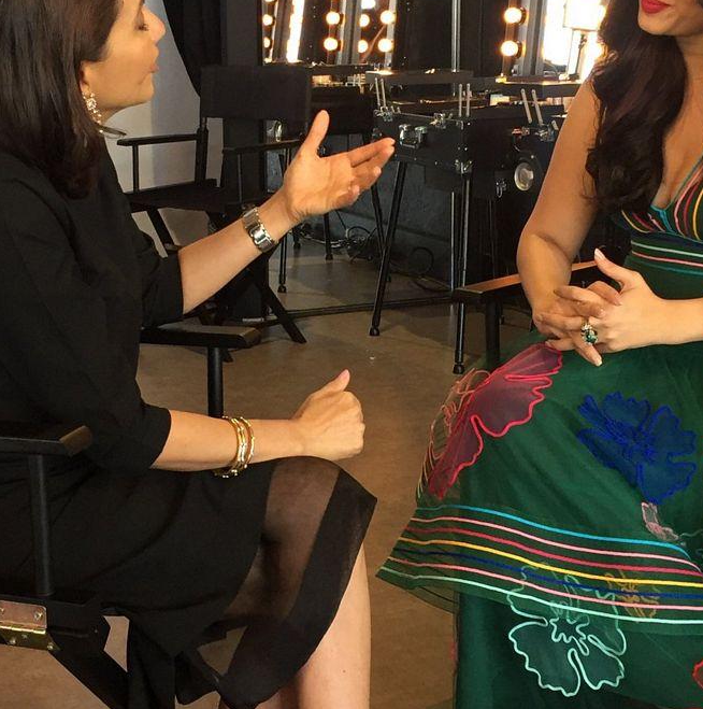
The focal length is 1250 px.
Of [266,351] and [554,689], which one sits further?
[266,351]

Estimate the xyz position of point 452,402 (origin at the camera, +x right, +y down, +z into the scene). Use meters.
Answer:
(0.15, 0.07, 1.92)

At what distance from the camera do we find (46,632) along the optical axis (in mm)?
1392

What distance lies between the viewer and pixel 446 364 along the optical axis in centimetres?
422

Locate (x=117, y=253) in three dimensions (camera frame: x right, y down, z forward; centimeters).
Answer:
(-30, -13, 162)

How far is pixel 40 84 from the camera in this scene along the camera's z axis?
1450 millimetres

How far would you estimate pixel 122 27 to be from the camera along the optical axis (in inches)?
60.7

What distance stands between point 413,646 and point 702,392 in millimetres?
836

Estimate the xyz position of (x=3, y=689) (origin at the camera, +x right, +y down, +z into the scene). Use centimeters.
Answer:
(-62, 59, 225)

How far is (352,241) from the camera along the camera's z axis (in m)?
6.03

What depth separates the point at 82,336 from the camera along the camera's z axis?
4.59 feet

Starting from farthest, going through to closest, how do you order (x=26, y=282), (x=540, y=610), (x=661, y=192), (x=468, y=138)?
(x=468, y=138), (x=661, y=192), (x=540, y=610), (x=26, y=282)

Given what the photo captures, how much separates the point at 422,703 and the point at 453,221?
2.65 meters

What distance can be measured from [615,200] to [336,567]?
2.75ft

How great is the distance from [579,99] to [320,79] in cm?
335

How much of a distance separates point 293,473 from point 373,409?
7.33ft

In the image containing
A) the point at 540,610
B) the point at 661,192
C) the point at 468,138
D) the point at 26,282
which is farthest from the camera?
the point at 468,138

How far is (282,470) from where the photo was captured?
4.97 feet

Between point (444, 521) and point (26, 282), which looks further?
point (444, 521)

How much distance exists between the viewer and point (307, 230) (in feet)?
21.6

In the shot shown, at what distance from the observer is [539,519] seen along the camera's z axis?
169cm

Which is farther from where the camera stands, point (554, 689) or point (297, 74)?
point (297, 74)

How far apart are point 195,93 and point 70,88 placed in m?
4.00
